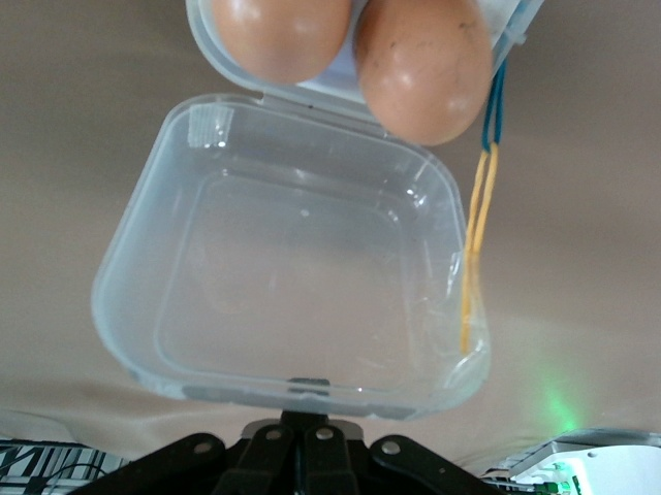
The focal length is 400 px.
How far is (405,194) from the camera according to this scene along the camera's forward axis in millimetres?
199

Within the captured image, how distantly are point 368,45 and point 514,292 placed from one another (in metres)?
0.23

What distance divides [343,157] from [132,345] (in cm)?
11.6

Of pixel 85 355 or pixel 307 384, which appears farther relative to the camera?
pixel 85 355

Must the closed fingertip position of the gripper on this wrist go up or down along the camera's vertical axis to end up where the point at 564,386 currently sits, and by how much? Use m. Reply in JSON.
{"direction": "down", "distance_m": 0.081}

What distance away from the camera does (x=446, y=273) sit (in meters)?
0.18

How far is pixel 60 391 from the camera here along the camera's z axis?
1.403ft

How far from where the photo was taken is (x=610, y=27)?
157mm

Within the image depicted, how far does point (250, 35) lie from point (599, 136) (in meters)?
0.17

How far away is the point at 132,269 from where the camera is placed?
0.494 ft

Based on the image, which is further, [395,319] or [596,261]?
[596,261]

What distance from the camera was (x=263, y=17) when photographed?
4.23 inches

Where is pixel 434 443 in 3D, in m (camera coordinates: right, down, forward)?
(0.144, 0.276, 0.572)

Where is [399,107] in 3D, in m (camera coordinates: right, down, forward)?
(0.021, -0.045, 0.126)

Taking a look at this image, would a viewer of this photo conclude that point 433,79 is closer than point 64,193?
Yes

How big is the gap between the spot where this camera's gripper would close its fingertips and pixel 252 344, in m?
0.04

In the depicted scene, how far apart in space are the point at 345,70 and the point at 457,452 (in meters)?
0.62

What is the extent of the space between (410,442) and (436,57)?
0.11m

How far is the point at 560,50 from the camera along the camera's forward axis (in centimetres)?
16.3

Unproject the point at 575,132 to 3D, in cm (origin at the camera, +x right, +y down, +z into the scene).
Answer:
(11.7, -5.8, 19.3)

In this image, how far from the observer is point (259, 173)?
0.19 meters

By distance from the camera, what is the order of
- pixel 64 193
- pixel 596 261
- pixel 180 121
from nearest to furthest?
pixel 180 121 → pixel 64 193 → pixel 596 261

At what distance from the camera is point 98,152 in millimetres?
202

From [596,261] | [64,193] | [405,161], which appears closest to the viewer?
[405,161]

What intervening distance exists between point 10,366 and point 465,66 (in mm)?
472

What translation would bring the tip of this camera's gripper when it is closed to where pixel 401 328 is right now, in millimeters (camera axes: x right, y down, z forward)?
(44, -24, 37)

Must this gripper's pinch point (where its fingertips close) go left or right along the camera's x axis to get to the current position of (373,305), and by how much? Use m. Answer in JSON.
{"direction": "right", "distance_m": 0.031}
